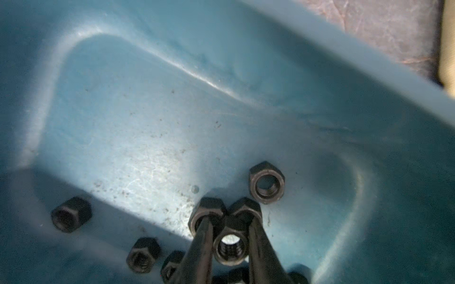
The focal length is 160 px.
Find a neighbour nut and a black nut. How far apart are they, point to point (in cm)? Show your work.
Neighbour nut: at (229, 246), depth ≈ 9.1 cm
Black nut: at (144, 252), depth ≈ 10.4 cm
Difference in the image plane ≈ 5.7 cm
Depth difference = 10.4 − 9.1 = 1.3 cm
Total distance = √(difference in the image plane² + depth difference²) = √(5.7² + 1.3²) = 5.8 cm
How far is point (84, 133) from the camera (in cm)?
9.9
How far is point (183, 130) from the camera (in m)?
0.099
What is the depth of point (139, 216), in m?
0.108
